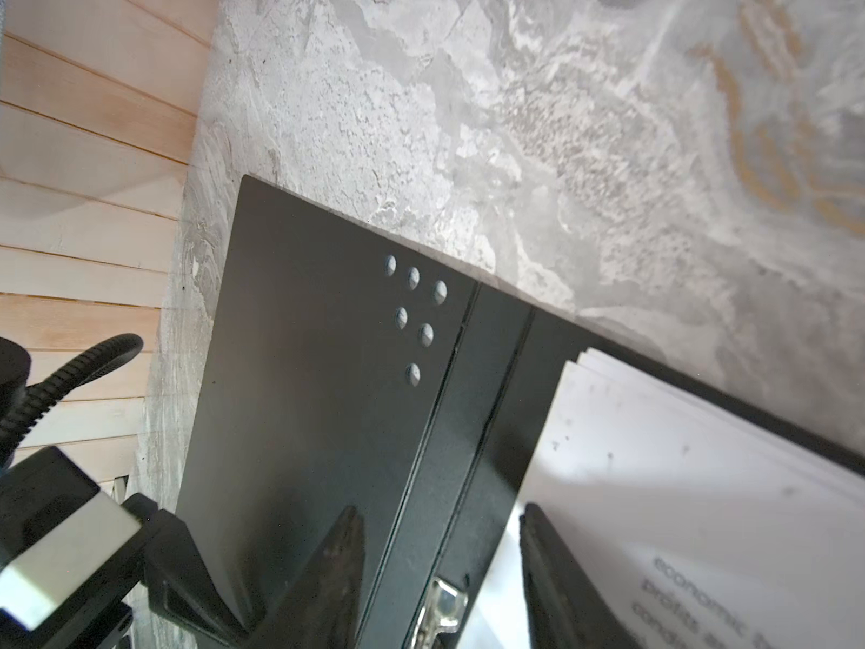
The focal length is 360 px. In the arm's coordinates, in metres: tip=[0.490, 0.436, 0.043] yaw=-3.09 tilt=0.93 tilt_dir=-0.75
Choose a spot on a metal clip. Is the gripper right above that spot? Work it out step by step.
Metal clip: at (445, 604)
Where the gripper would land: (482, 504)
Offset right in the picture: about -0.016 m
Offset up in the picture: about -0.031 m
Picture right, in the arm's axes = (cos(yaw), sin(yaw)) = (cos(-3.09), sin(-3.09)) = (-0.999, -0.052)
Picture up, in the arm's axes = (-sin(yaw), cos(yaw)) = (0.052, -0.999)
Move = offset right * picture right + offset up * picture up = -0.016 * (-0.999, -0.052) + (-0.031) * (0.052, -0.999) = (0.014, 0.032) m
New position = tip + move = (0.490, 0.436) + (0.014, 0.032) = (0.504, 0.468) m
Distance to move = sqrt(0.014^2 + 0.032^2) = 0.035 m
Lined up (within 0.02 m)? 0.035 >= 0.02, so no
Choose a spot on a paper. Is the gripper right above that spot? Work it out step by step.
Paper: at (733, 544)
Where the gripper would land: (482, 504)
Offset right in the picture: about 0.060 m
Offset up in the picture: about 0.006 m, ignoring height (the point only appears below the landing spot because of the viewpoint)
Picture right, in the arm's axes = (cos(yaw), sin(yaw)) = (cos(-3.09), sin(-3.09)) = (-0.999, -0.052)
Picture up, in the arm's axes = (-sin(yaw), cos(yaw)) = (0.052, -0.999)
Move = offset right * picture right + offset up * picture up = 0.060 * (-0.999, -0.052) + 0.006 * (0.052, -0.999) = (-0.060, -0.009) m
New position = tip + move = (0.490, 0.436) + (-0.060, -0.009) = (0.430, 0.427) m
Distance to move = sqrt((-0.060)^2 + (-0.009)^2) = 0.061 m
Lined up (within 0.02 m)? 0.061 >= 0.02, so no
